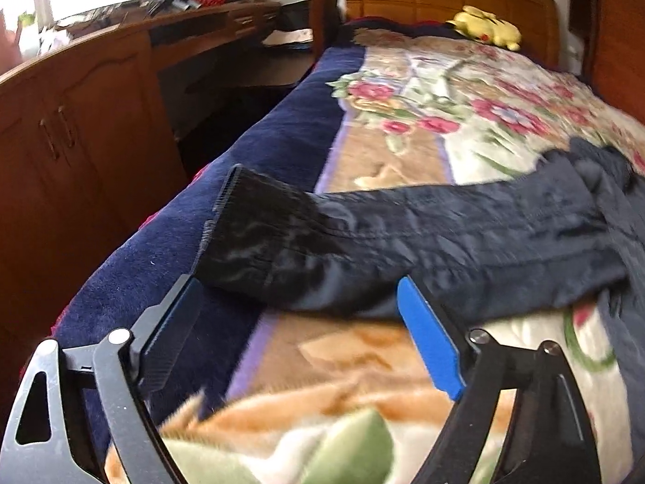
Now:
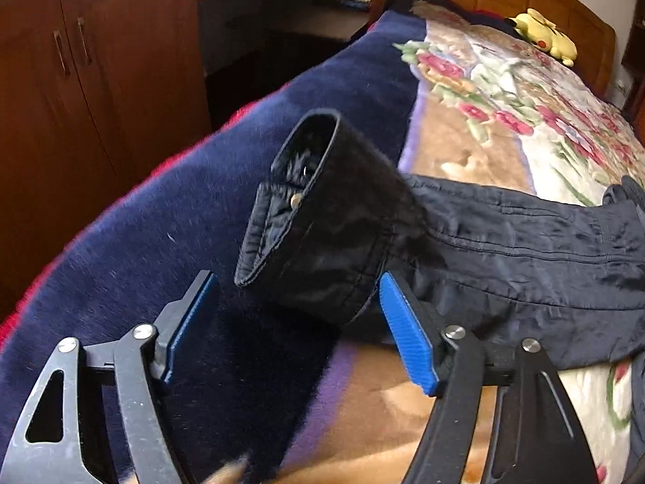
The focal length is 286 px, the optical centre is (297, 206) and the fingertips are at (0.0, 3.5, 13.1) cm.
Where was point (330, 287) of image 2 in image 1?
[241, 270]
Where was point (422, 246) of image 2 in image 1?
[312, 240]
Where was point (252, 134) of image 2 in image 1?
[201, 189]
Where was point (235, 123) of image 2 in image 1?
[192, 183]
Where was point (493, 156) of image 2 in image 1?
[407, 161]
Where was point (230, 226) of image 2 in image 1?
[188, 251]
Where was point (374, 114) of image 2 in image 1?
[298, 153]
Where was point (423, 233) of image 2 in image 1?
[314, 232]
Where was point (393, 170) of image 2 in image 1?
[292, 194]
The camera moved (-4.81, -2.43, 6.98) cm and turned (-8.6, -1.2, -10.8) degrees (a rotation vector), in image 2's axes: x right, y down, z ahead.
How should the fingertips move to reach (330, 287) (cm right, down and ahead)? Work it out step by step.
In image 1: (241, 270)
Lens distortion: small
Corrected for the turn = (241, 270) rotated by (8.6, 1.2, 10.8) degrees = (241, 215)
Shift in x = 241 - 330 = -89 px
Pixels from centre = 241 - 297 = -56 px
Depth = (focal length · move right - pixels from centre · move ahead) / shift = (286 · (-4.81) - (-56) · 6.98) / (-89) = (-1375.66 - (-390.88)) / (-89) = -984.78 / (-89) = 11.1 cm
Right of the camera = (x - centre x) · depth / focal length = (330 - 297) · 11.1 / 286 = 1.3 cm
Down from the camera = (y - centre y) · depth / focal length = (287 - 206) · 11.1 / 286 = 3.1 cm
Offset = (right, down, depth) - fingertips = (1.3, 3.1, 11.1) - (0.0, 3.5, 13.1) = (1.3, -0.4, -2.0) cm
If I closed now, would that point be between the fingertips? yes
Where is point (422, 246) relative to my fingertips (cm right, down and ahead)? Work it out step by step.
In image 1: (312, 240)
Lens distortion: too large to triangulate
Depth by eye ≈ 14.1 cm
Right of the camera ≈ 6.6 cm
Down from the camera ≈ 2.1 cm
Offset = (right, down, depth) - fingertips = (6.6, 2.1, 14.1) - (0.0, 3.5, 13.1) = (6.6, -1.4, 1.0) cm
If I closed now, would that point be between the fingertips? no
